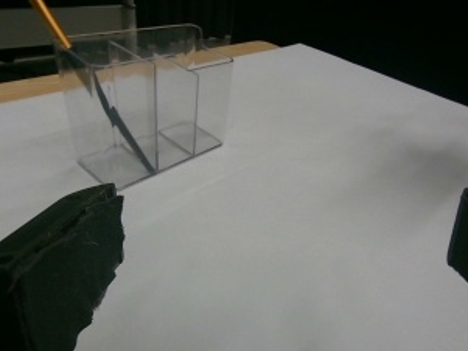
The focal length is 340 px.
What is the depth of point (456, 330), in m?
0.214
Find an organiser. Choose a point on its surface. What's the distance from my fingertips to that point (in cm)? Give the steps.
Where the fingertips would meet: pixel (282, 209), depth: about 11.4 cm
Organiser: pixel (146, 81), depth: about 23.7 cm
Forward = object depth - fingertip depth = 23.7 - 11.4 = 12.3 cm
Right of the fingertips: about -8.5 cm
Down from the fingertips: about -8.2 cm
Straight-line distance = sqrt(forward^2 + right^2 + down^2) = sqrt(12.3^2 + (-8.5)^2 + (-8.2)^2) = 17.1 cm
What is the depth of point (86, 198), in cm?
7.8
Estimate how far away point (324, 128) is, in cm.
41.0
